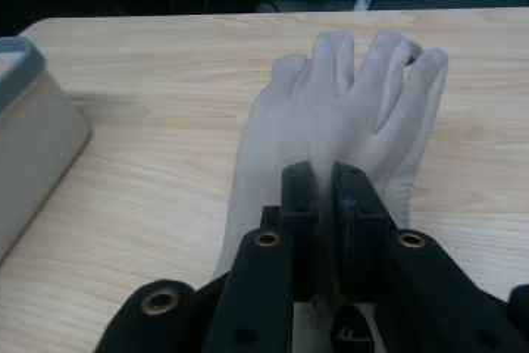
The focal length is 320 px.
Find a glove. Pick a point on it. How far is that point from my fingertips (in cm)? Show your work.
Where the fingertips would meet: pixel (314, 200), depth ≈ 11.2 cm
Glove: pixel (326, 118), depth ≈ 13.6 cm
Forward = object depth − fingertip depth = 13.6 − 11.2 = 2.4 cm
Right of the fingertips ≈ 0.7 cm
Down from the fingertips ≈ -3.3 cm
Straight-line distance = √(forward² + right² + down²) = √(2.4² + 0.7² + (-3.3)²) = 4.1 cm
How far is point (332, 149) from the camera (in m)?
0.13
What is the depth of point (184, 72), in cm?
35.0
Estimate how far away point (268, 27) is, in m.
0.38
